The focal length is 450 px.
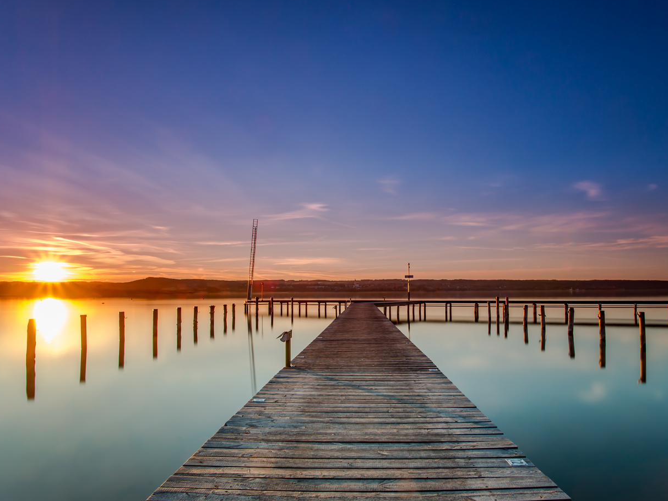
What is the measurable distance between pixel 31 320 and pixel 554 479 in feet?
53.9

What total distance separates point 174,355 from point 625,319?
33.3 metres

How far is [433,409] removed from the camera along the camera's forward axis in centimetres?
658

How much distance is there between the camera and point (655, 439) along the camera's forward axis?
923 cm

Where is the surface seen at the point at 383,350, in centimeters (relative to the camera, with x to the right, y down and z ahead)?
(142, 281, 1241)

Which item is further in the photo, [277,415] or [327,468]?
[277,415]

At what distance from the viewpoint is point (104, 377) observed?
1755cm

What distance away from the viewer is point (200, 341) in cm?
2699

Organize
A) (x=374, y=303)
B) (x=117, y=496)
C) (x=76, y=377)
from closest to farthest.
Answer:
(x=117, y=496) < (x=76, y=377) < (x=374, y=303)

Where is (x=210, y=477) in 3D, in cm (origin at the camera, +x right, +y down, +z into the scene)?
(-115, 215, 441)

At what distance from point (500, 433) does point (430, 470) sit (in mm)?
1565

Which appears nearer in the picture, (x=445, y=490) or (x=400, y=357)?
(x=445, y=490)

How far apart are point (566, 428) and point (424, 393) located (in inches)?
197

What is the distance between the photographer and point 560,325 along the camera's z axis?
1256 inches

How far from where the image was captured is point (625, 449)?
8725 millimetres

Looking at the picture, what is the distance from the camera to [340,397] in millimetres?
7399

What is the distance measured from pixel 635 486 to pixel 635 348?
1661 centimetres

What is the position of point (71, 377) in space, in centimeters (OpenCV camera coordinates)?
(-959, 469, 1751)

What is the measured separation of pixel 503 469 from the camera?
14.3ft

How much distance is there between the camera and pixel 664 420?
34.5ft

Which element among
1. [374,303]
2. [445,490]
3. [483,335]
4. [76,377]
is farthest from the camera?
[374,303]

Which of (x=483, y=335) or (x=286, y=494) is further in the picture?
(x=483, y=335)

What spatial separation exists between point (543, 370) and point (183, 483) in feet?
50.7
